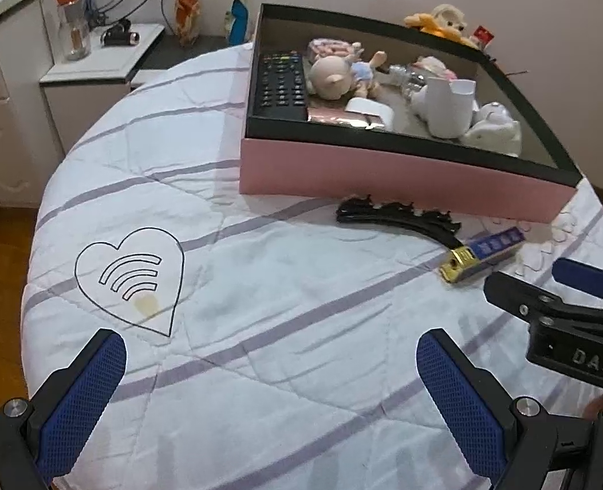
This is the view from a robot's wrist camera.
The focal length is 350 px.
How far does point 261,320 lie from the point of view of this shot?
177 mm.

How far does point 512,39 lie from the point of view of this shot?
1021 mm.

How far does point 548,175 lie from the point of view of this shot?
224 mm.

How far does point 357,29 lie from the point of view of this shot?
343 mm.

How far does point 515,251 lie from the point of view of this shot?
238 mm.

